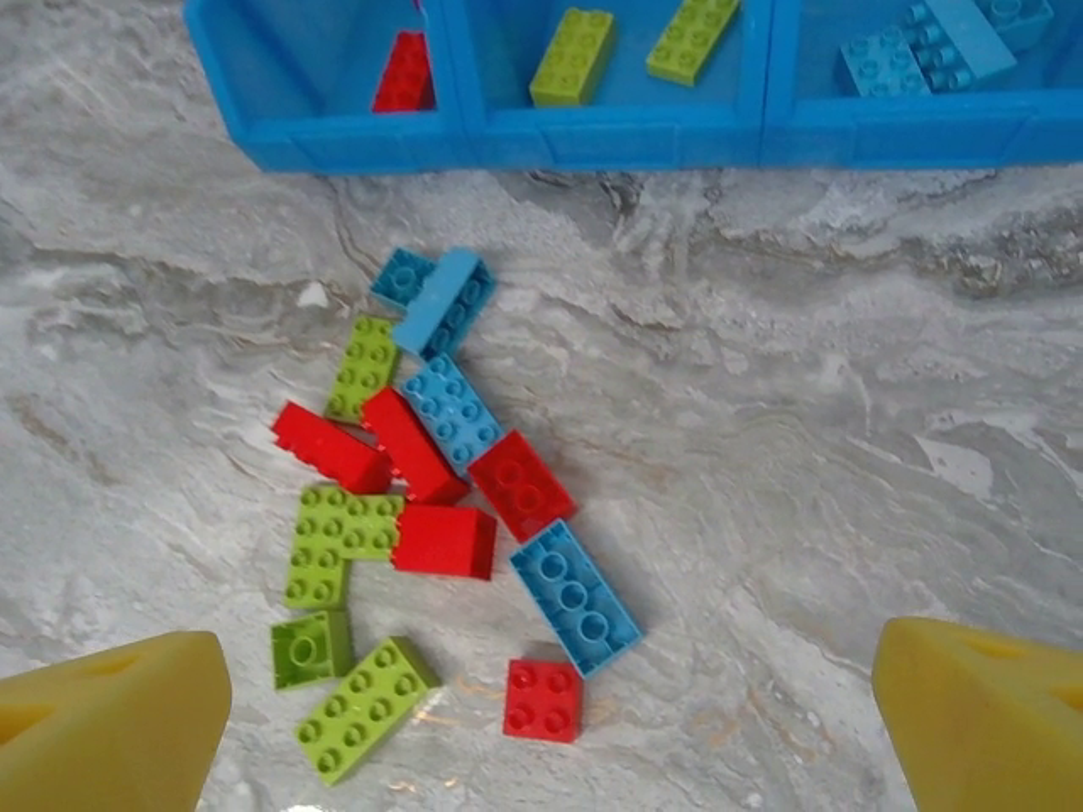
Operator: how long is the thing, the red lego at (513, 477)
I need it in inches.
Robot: 1.9 in or so.
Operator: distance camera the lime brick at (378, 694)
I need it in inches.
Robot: Its depth is about 11.9 in.
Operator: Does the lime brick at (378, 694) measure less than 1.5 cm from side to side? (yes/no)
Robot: no
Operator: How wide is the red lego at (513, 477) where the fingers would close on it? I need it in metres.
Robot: 0.032 m or so.
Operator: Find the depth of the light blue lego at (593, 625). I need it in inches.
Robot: Roughly 11.6 in.
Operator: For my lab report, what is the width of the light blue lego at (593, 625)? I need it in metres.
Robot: 0.032 m wide.
